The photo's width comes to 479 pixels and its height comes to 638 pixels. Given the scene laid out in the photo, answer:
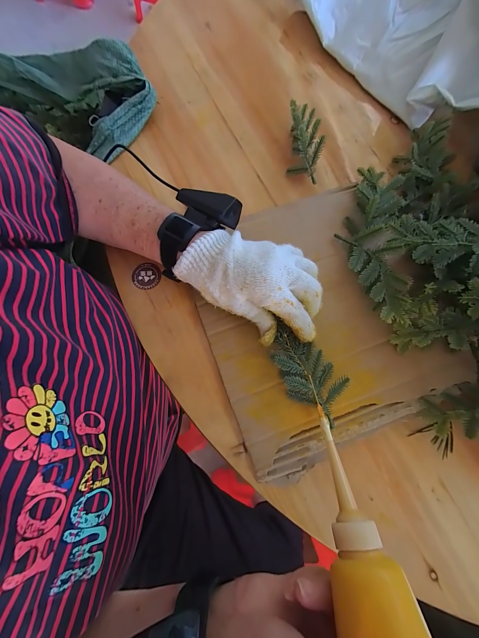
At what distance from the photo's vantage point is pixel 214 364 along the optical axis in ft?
0.884

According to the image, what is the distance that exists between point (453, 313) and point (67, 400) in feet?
1.161

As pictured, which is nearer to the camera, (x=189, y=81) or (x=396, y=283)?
(x=396, y=283)

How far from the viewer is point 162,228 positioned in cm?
24.0

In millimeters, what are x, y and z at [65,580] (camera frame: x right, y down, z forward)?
(-126, 190, 179)

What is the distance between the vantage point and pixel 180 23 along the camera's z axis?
404 millimetres

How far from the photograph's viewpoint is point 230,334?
0.893 feet

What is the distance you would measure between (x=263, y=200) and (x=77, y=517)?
0.368 meters

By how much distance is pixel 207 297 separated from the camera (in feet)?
0.790

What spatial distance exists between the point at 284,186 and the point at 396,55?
0.247m

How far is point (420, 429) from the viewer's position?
0.251 metres

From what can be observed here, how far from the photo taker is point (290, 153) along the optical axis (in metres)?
0.334

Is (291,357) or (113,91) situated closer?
(291,357)

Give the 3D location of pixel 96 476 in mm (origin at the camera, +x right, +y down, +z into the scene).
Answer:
(-116, 128, 200)

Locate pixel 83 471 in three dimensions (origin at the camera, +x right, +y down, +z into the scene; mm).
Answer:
(-120, 118, 190)

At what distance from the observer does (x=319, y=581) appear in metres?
0.164

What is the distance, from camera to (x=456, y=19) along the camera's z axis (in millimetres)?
318

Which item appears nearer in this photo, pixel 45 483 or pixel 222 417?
pixel 45 483

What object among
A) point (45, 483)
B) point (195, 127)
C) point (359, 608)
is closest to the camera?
point (359, 608)

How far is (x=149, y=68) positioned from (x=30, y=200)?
317 millimetres

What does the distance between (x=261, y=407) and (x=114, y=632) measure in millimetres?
209

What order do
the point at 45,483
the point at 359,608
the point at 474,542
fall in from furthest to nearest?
the point at 474,542 → the point at 45,483 → the point at 359,608

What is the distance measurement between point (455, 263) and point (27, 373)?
0.382 metres
